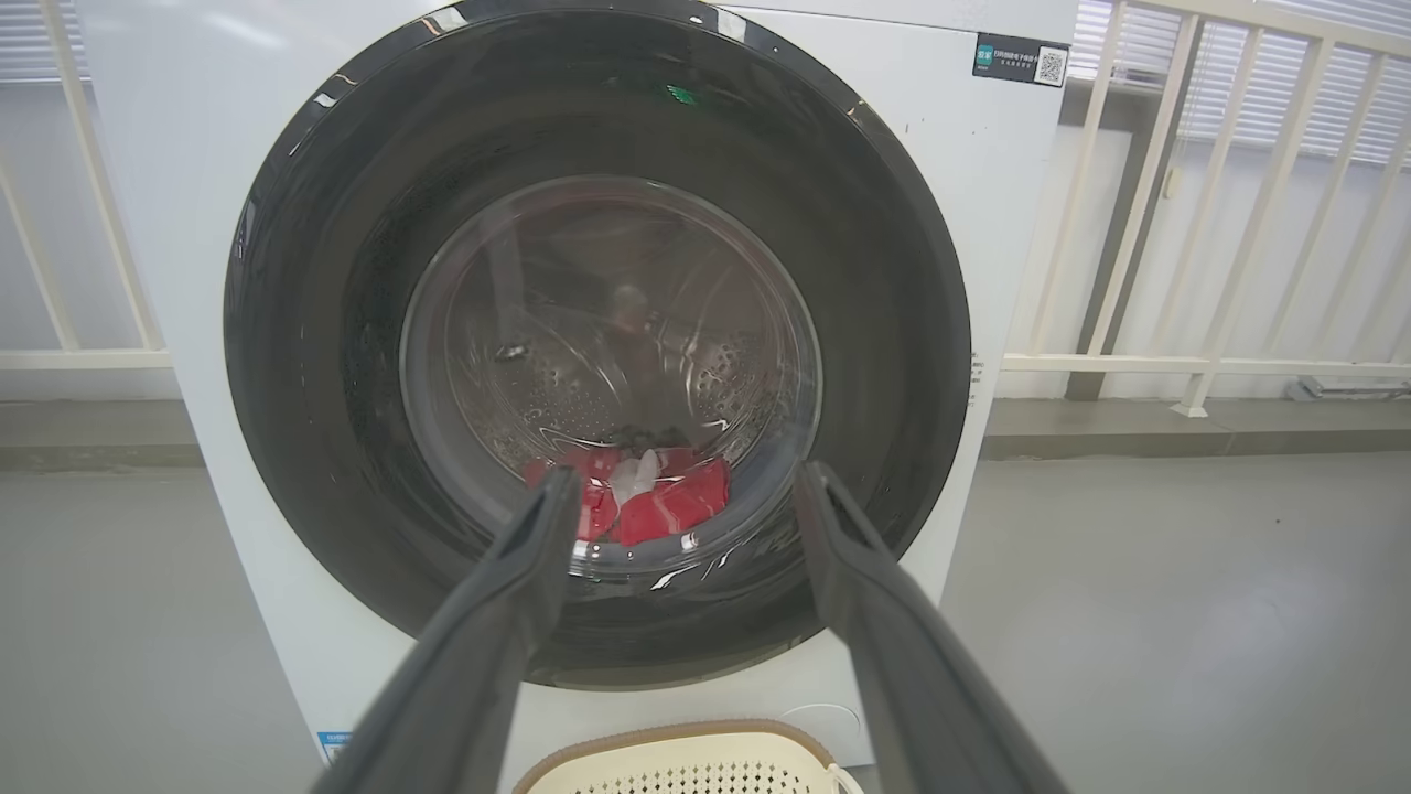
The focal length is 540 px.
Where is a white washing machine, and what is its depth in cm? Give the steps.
Location: (580, 233)
Endpoints: (184, 394), (991, 394)
Span in the image = 991 - 184 = 807 px
Physical span: about 58.2 cm
Distance from the camera = focal length * physical span / span in the image = 540 * 58.2 / 807 = 38.9 cm
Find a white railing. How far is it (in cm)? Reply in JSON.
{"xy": [1213, 362], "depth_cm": 145.7}
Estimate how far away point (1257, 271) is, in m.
1.41
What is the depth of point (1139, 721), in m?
0.69
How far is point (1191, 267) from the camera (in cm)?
143.6
